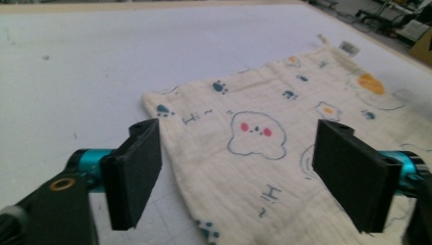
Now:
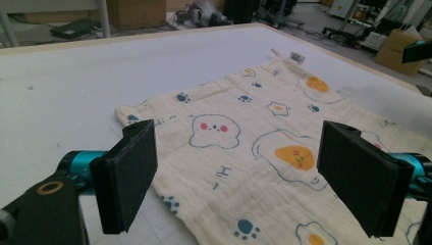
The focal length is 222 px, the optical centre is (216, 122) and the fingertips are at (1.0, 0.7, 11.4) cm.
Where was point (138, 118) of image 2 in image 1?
[169, 110]
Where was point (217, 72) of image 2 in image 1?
[256, 58]
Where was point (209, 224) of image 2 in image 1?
out of view
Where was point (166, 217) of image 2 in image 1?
out of view
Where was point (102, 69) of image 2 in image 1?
[127, 42]
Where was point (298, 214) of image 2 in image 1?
out of view
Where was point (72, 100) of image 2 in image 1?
[93, 78]
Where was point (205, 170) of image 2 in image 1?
[248, 188]
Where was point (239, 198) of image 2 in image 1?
[292, 234]
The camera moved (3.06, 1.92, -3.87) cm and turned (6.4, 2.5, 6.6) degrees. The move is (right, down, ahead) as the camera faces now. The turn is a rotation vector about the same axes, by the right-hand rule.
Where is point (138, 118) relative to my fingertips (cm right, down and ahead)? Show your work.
In image 1: (169, 110)
Lens distortion: small
With the camera's turn undone = (169, 110) rotated by (-6.4, -2.5, -6.6) degrees = (159, 141)
Parallax in y = 141 − 118 = 23 px
Pixels from centre = 141 − 122 = 19 px
Depth = (focal length × move down − pixels from centre × move ahead) / parallax = (222 × 1.92 − 19 × (-3.87)) / 23 = (426.24 − (-73.53)) / 23 = 499.77 / 23 = 21.7 cm
Right of the camera = (x − centre x) × depth / focal length = (138 − 216) × 21.7 / 222 = -7.6 cm
Down from the camera = (y − centre y) × depth / focal length = (118 − 122) × 21.7 / 222 = -0.4 cm
Offset = (right, down, depth) − fingertips = (-7.6, -0.4, 21.7) − (1.0, 0.7, 11.4) = (-8.6, -1.1, 10.3) cm
Between the fingers? no
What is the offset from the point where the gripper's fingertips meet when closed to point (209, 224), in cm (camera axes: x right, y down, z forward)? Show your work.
In image 1: out of view, so can't triangulate
Depth ≈ 15.2 cm
Right of the camera = (x − centre x) × depth / focal length = (209 − 216) × 15.2 / 222 = -0.5 cm
Down from the camera = (y − centre y) × depth / focal length = (224 − 122) × 15.2 / 222 = 7.0 cm
Offset = (right, down, depth) − fingertips = (-0.5, 7.0, 15.2) − (1.0, 0.7, 11.4) = (-1.5, 6.3, 3.8) cm
Between the fingers? no
